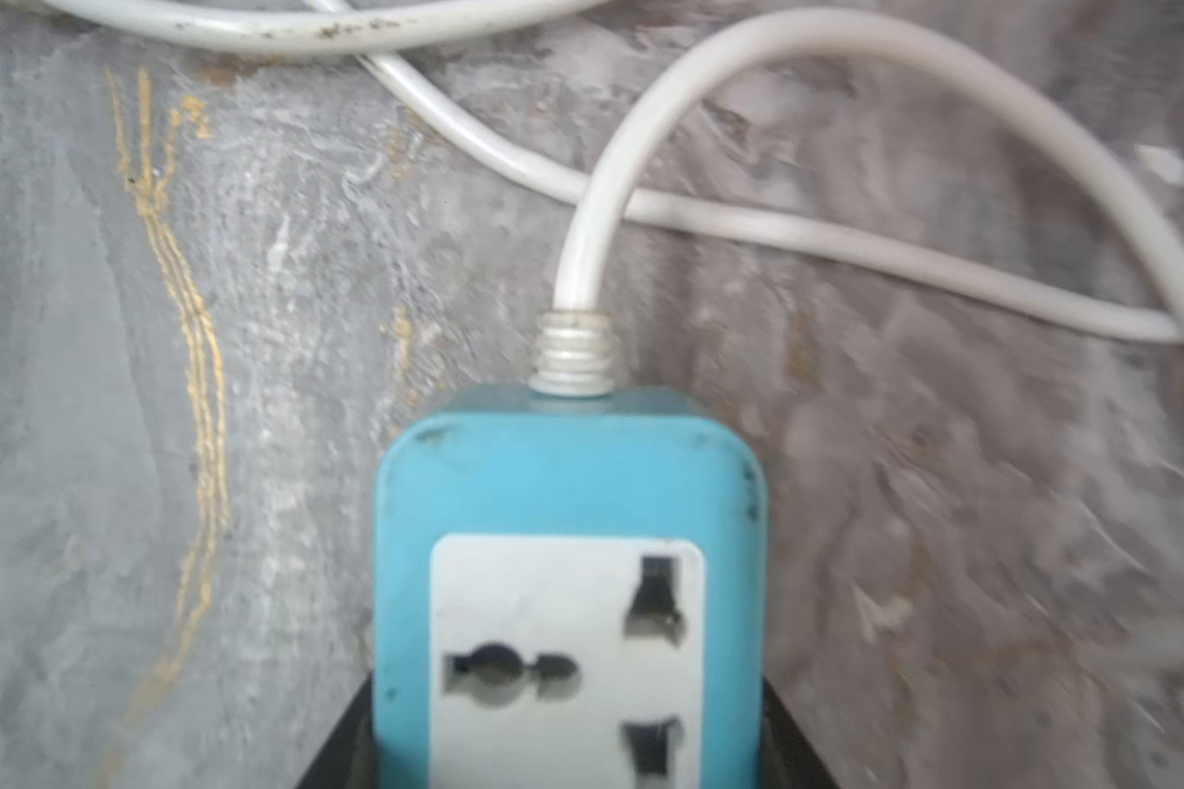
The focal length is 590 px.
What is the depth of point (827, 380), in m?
0.13
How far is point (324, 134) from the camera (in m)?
0.13
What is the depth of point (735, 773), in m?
0.07
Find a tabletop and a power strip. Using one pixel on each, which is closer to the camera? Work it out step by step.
Tabletop: pixel (36, 434), depth ≈ 12.9 cm
Power strip: pixel (564, 470), depth ≈ 6.7 cm
Comparison: 6.7 < 12.9
Answer: power strip
